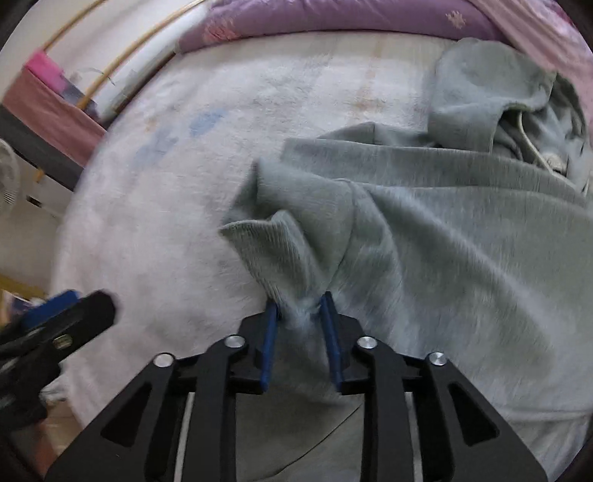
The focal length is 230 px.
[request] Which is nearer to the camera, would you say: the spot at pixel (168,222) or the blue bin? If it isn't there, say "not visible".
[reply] not visible
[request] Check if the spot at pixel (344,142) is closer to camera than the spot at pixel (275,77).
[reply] Yes
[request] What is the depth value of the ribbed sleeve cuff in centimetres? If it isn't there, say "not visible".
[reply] 11.1
